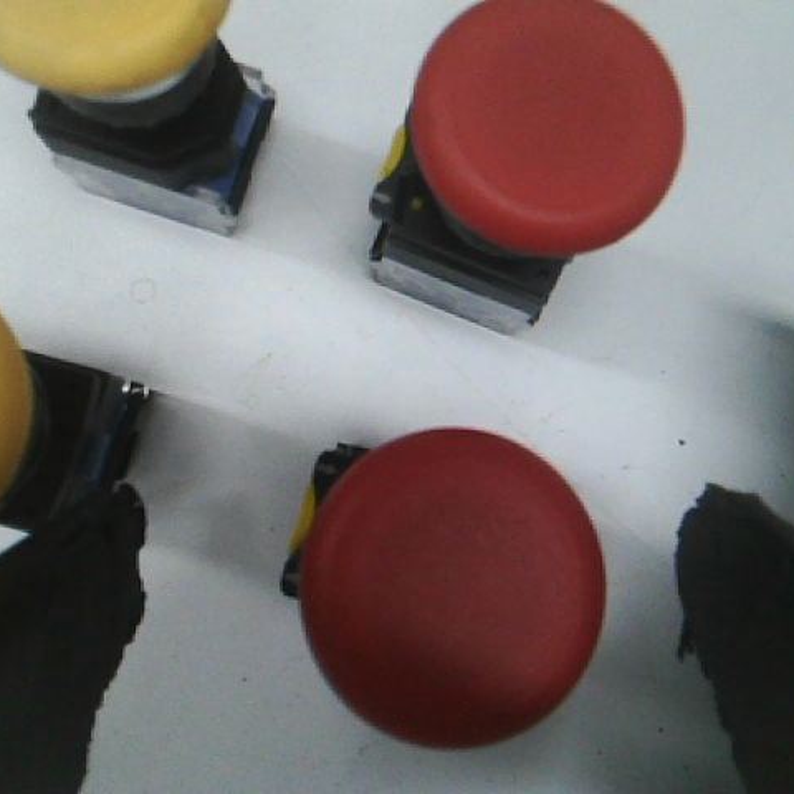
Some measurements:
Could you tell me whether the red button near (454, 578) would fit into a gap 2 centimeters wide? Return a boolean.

false

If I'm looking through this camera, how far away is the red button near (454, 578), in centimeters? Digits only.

10.0

